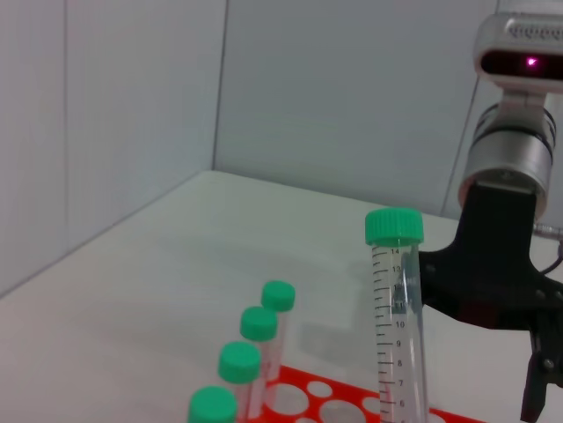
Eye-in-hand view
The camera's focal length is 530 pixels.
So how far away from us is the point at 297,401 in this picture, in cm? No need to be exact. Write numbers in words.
thirty-four centimetres
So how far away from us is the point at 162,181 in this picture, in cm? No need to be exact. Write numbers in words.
seventy-four centimetres
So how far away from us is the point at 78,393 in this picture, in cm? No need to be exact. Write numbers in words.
thirty-eight centimetres
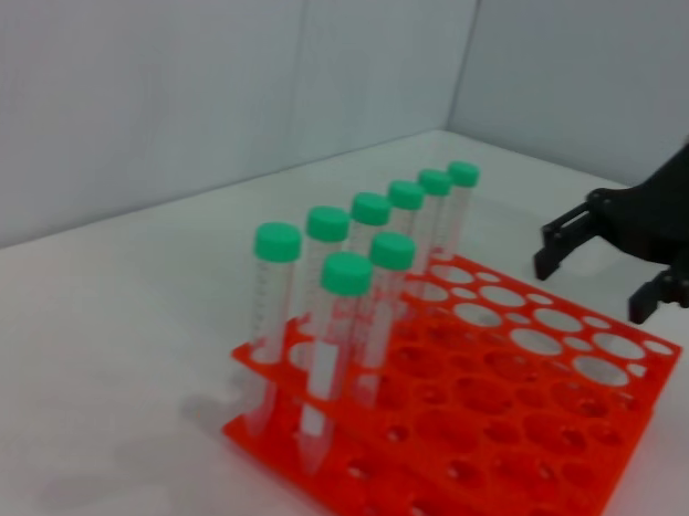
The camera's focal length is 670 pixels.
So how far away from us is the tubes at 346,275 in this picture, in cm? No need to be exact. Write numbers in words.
twenty-seven centimetres
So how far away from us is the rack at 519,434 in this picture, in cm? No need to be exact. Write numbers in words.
thirty centimetres
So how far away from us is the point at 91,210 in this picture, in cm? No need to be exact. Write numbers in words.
fifty-three centimetres
